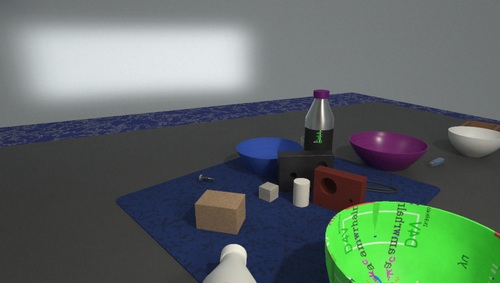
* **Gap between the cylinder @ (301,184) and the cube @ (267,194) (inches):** 1 in
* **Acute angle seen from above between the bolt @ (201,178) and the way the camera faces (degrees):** 73°
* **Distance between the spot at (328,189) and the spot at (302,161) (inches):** 3 in
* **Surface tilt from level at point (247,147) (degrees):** 62°
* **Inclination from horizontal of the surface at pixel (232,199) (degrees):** 0°
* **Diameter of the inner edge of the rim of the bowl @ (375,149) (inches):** 6 in
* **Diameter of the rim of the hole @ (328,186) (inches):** 1 in
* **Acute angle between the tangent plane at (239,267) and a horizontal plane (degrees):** 32°
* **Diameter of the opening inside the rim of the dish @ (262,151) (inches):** 5 in
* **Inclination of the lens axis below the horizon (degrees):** 18°
